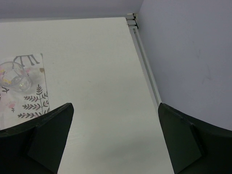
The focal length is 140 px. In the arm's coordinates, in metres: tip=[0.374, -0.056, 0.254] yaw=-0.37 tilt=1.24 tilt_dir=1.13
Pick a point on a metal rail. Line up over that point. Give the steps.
Metal rail: pixel (146, 73)
Spot straight below the gripper: (98, 128)
Gap right in the picture ≈ 0.159 m
Gap up in the picture ≈ 0.187 m
Picture right, in the arm's axes = (cos(yaw), sin(yaw)) = (cos(-0.37), sin(-0.37)) = (0.932, -0.362)
Picture up, in the arm's axes = (-sin(yaw), cos(yaw)) = (0.362, 0.932)
Move = gap right × picture right + gap up × picture up = 0.159 × (0.932, -0.362) + 0.187 × (0.362, 0.932) = (0.216, 0.117) m
New position = tip + move = (0.374, -0.056) + (0.216, 0.117) = (0.590, 0.061) m
Length of the move = √(0.216² + 0.117²) = 0.246 m
Already lined up (within 0.02 m)? 0.246 ≥ 0.02, so no
